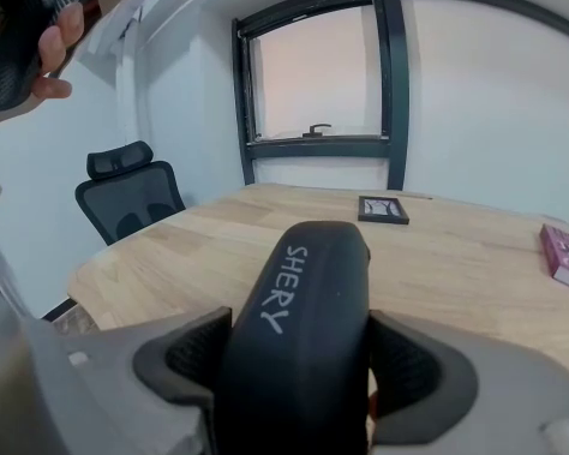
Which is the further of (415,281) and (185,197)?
(185,197)

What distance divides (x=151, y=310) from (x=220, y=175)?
3.221ft

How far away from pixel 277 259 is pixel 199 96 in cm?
113.9

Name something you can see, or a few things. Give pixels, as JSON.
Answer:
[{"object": "glasses case", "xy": [299, 323]}]

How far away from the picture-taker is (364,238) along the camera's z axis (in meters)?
0.32

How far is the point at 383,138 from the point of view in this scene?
737 mm

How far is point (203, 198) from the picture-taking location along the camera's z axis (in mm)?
1161

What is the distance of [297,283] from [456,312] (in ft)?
0.66

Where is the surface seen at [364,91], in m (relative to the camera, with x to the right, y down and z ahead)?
(0.393, -0.688, 0.731)

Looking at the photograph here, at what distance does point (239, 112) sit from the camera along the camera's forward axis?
40.21 inches

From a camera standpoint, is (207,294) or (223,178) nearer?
(207,294)

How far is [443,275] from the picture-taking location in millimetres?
197

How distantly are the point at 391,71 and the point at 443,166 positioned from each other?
1.660ft

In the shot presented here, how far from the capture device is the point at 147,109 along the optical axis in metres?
1.15

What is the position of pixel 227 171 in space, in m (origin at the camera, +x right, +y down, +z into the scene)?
(-0.361, -0.352, 1.093)

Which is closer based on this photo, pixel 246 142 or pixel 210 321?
pixel 210 321

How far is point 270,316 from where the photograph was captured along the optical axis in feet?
0.28

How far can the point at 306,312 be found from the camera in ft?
0.27
